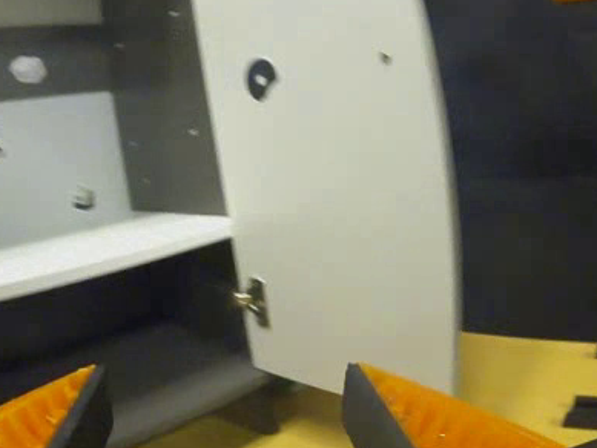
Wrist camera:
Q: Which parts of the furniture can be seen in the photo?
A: An open door, a shelf, a metal hinge, side and back panels
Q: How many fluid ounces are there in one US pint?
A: There are 16 US fluid ounces in one US pint.
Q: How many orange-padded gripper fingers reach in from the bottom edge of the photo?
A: Two
Q: Ranking the spot located at (593, 183) and the spot at (218, 235) by distance from the camera, which comes out farther? Tell me briefly.
A: Farther: the spot located at (593, 183)
Q: Say the depth of the spot at (269, 129). A rough figure will do. Tell me briefly.
A: I'd estimate 17in.
Q: Depth reading at the spot at (548, 233)? A rough figure will do. Tell me briefly.
A: Looks like 50in.
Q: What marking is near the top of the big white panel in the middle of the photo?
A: A dark round spot with a pale centre
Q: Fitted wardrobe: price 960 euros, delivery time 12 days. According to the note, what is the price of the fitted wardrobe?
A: The fitted wardrobe costs 960 euros.
Q: Which is nearer to us in this shot, the spot at (522, 28) or the spot at (172, 131)? Tell me briefly.
A: Pretty sure it's the spot at (172, 131).
